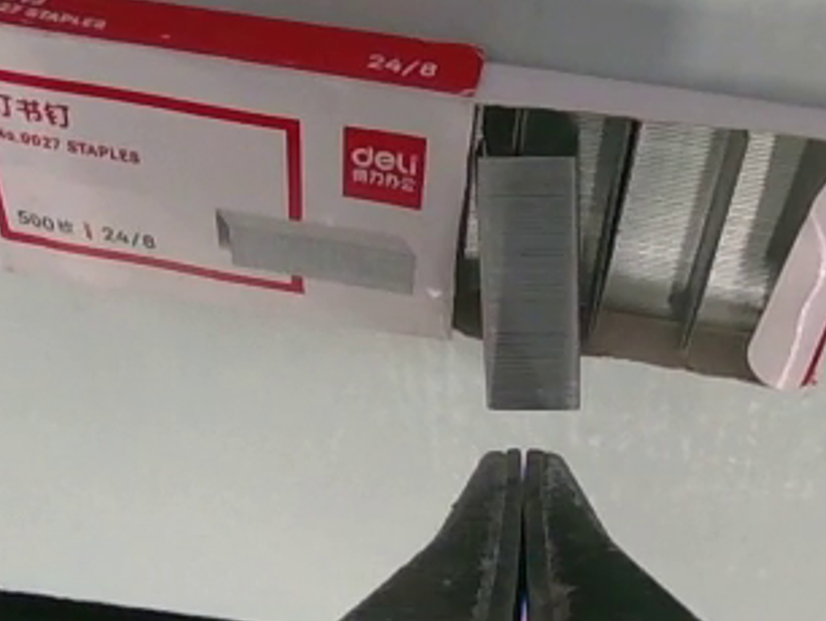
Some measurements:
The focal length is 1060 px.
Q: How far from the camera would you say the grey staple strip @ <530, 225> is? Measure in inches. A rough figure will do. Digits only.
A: 5
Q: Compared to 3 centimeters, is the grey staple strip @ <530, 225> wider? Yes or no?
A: no
